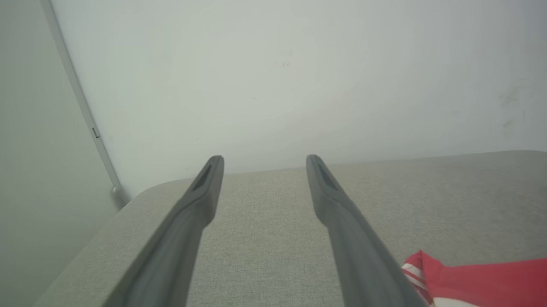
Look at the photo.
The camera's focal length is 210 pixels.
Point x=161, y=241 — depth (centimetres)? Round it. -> 6 centimetres.
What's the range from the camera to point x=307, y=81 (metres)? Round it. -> 0.64 metres.
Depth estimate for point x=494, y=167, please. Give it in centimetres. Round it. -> 44 centimetres.
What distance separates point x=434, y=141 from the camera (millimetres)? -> 702 millimetres.
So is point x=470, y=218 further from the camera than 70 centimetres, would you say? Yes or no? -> No.
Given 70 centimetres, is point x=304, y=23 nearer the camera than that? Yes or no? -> Yes.
